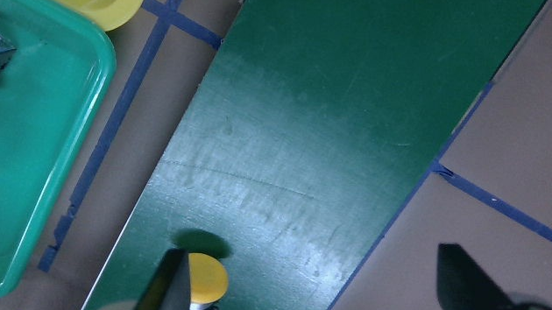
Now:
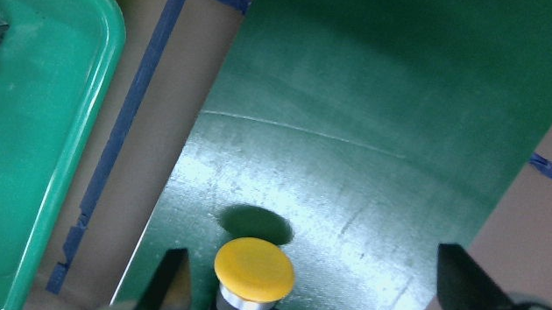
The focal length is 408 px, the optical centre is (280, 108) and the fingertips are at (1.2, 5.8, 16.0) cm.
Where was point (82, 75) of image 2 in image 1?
[77, 92]
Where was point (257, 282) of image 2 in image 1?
[199, 287]
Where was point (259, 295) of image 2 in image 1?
[199, 298]
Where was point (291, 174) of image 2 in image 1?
[229, 208]
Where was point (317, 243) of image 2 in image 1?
[248, 256]
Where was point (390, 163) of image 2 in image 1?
[304, 199]
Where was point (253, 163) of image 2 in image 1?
[200, 199]
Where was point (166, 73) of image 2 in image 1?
[148, 91]
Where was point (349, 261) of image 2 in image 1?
[271, 271]
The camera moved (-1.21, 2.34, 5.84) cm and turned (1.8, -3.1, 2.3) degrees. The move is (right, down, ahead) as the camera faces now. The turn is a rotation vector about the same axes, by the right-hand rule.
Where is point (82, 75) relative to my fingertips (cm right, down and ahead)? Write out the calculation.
Same point in image 1: (77, 92)
Lens distortion: small
Corrected for the turn = (77, 92) rotated by (-1.8, 3.1, -2.3) degrees = (104, 113)
Disparity in y = 113 - 75 = 38 px
Pixels from centre = 113 - 108 = 5 px
Depth = (focal length * move down - pixels from centre * move ahead) / disparity = (408 * 2.34 - 5 * 5.84) / 38 = (954.72 - 29.2) / 38 = 925.52 / 38 = 24.4 cm
Right of the camera = (x - centre x) * depth / focal length = (82 - 280) * 24.4 / 408 = -11.8 cm
Down from the camera = (y - centre y) * depth / focal length = (75 - 108) * 24.4 / 408 = -2.0 cm
Offset = (right, down, depth) - fingertips = (-11.8, -2.0, 24.4) - (1.2, 5.8, 16.0) = (-13.0, -7.8, 8.4) cm
Between the fingers? no
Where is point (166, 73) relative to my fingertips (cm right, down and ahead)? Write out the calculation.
Same point in image 1: (148, 91)
Lens distortion: small
Corrected for the turn = (148, 91) rotated by (-1.8, 3.1, -2.3) degrees = (172, 109)
Disparity in y = 109 - 73 = 36 px
Pixels from centre = 109 - 108 = 1 px
Depth = (focal length * move down - pixels from centre * move ahead) / disparity = (408 * 2.34 - 1 * 5.84) / 36 = (954.72 - 5.84) / 36 = 948.88 / 36 = 26.4 cm
Right of the camera = (x - centre x) * depth / focal length = (166 - 280) * 26.4 / 408 = -7.4 cm
Down from the camera = (y - centre y) * depth / focal length = (73 - 108) * 26.4 / 408 = -2.3 cm
Offset = (right, down, depth) - fingertips = (-7.4, -2.3, 26.4) - (1.2, 5.8, 16.0) = (-8.6, -8.1, 10.4) cm
Between the fingers? no
